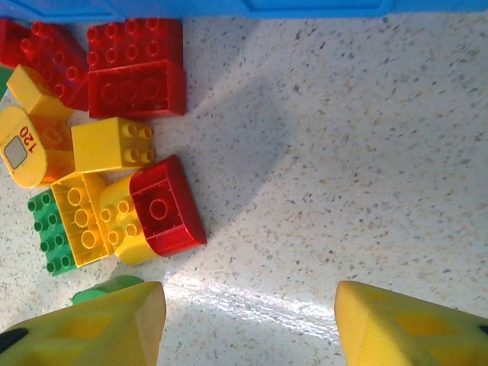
If the yellow brick at (112,144) were moved across to the opposite side of the gripper, which way would it go in the image, right or left?
Right
Does a leftward nudge carry the curved green lego at (119,282) toward the centre or away from the centre of the image?
Away from the centre
Seen from the camera, to align the gripper with the curved green lego at (119,282), should I move the gripper left or right?
Left
